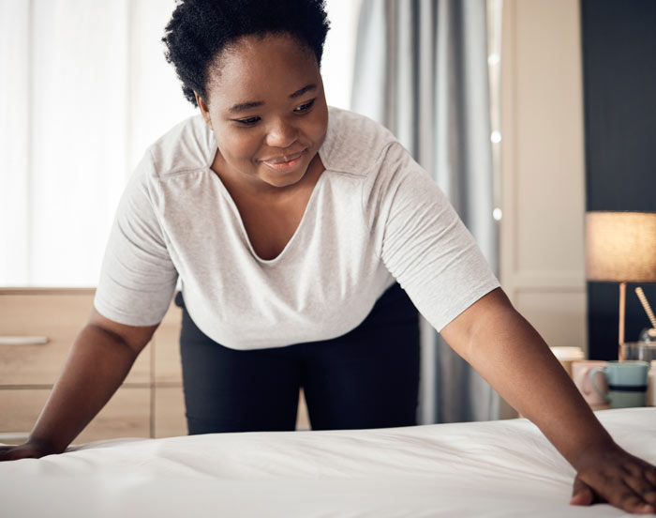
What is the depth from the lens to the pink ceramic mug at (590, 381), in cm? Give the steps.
Opposite edges: (593, 360), (593, 408)
Real span parallel to the image plane: about 12.3 cm
Span in the image = 408 - 360 = 48 px
Focal length: about 640 px
Distance = focal length * real span / span in the image = 640 * 12.3 / 48 = 164.0 cm
